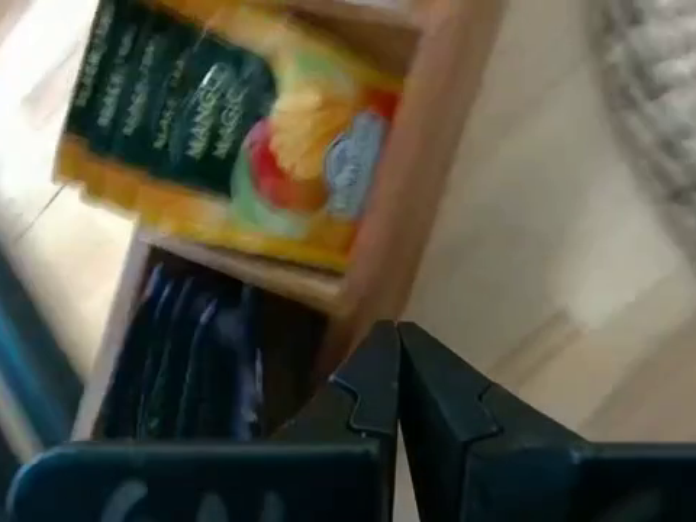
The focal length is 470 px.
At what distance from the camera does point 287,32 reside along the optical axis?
0.131 meters

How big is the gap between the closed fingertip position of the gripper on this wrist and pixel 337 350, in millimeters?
23

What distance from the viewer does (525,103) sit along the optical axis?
15.4cm

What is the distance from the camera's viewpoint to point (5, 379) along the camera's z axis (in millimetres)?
205

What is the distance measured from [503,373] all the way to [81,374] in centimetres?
18.2

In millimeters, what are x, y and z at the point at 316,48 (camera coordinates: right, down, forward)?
(-9, -61, 135)

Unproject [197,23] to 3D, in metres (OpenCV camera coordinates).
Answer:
(-0.039, -0.061, 0.122)

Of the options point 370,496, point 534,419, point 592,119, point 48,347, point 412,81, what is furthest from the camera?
point 48,347

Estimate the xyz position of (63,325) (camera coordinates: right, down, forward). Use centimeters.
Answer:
(-13.1, 3.0, 21.8)

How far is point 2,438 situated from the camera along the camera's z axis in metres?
0.222

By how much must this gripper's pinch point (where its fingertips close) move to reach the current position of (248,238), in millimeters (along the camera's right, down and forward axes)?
(-41, -26, 25)

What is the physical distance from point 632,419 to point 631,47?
11.4 cm

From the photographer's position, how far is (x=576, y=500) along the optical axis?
0.037 m

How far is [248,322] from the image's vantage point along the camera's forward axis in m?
0.126

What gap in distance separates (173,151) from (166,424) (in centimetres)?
7.3

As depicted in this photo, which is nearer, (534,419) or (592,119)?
(534,419)

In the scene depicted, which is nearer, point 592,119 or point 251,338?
point 251,338

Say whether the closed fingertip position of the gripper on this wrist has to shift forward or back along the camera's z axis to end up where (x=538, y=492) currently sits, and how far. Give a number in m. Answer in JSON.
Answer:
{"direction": "back", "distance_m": 0.067}

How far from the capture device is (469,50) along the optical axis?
14.1 centimetres

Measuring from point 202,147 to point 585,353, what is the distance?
0.129 metres

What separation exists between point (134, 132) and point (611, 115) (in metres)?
0.140

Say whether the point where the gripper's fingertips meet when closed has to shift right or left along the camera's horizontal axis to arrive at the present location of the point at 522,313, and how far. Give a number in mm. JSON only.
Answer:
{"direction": "right", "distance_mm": 44}

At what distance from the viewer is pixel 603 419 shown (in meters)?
0.142

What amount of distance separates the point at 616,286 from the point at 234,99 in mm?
126

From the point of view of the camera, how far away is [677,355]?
13.6 centimetres

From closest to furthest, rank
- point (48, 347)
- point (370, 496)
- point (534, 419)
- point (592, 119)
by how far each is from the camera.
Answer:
point (370, 496) → point (534, 419) → point (592, 119) → point (48, 347)

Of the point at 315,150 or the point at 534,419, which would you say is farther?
the point at 315,150
